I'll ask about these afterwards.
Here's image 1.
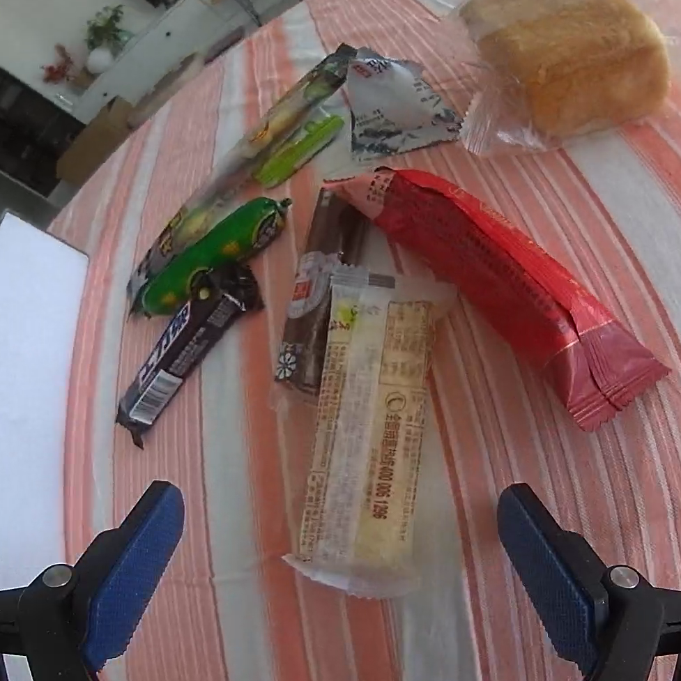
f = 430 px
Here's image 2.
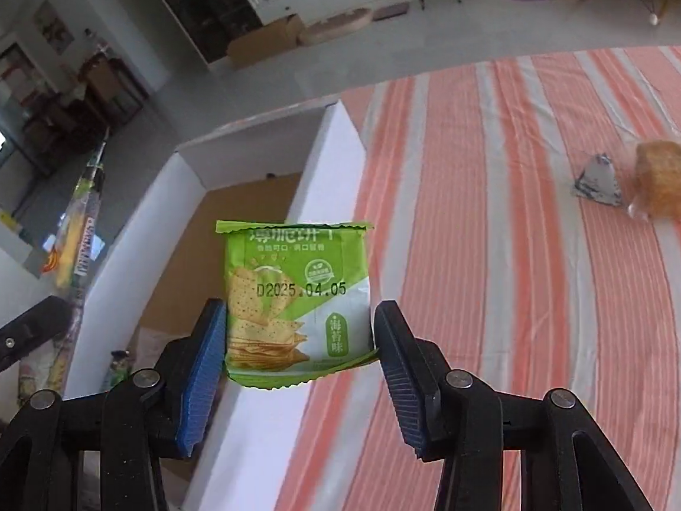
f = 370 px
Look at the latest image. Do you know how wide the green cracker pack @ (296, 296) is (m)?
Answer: 0.047
